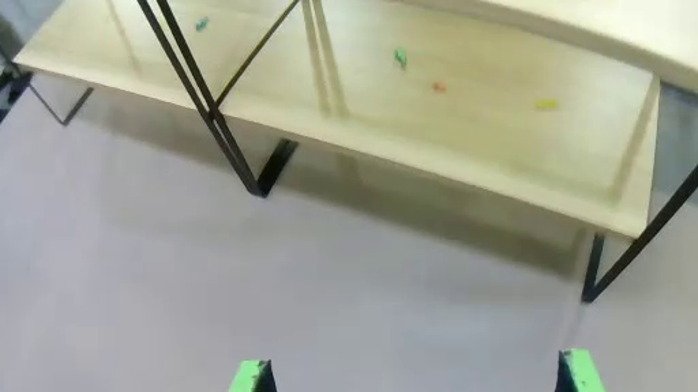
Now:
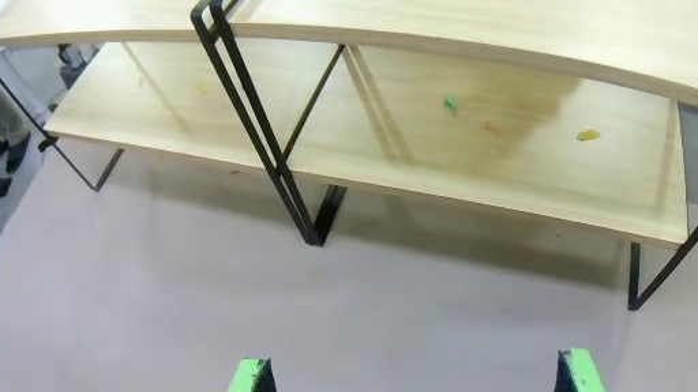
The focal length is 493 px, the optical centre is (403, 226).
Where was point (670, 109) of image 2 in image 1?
[649, 89]
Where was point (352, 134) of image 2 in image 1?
[293, 82]
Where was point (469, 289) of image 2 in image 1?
[410, 259]
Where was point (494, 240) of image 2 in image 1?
[444, 210]
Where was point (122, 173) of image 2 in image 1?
[89, 110]
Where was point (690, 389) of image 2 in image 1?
out of view
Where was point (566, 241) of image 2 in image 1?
[523, 220]
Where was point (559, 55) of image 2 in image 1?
out of view
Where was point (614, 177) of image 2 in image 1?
[569, 154]
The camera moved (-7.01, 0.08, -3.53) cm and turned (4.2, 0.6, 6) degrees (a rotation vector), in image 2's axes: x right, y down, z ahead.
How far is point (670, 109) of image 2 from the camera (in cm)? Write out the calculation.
Same point in image 1: (649, 89)
Lens distortion: too large to triangulate
Depth ~ 47.9 cm
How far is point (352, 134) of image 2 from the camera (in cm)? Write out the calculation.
Same point in image 1: (293, 82)
Lens distortion: too large to triangulate
Depth ~ 49.2 cm
